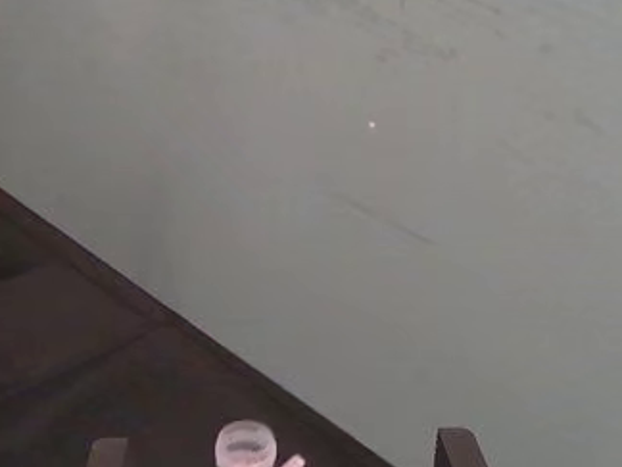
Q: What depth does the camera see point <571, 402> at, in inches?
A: 29.5
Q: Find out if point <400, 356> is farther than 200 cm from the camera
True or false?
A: false
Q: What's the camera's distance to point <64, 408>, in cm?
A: 38.9
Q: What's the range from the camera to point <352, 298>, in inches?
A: 33.1
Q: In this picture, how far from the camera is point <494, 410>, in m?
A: 0.791
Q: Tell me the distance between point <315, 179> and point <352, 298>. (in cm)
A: 13.7
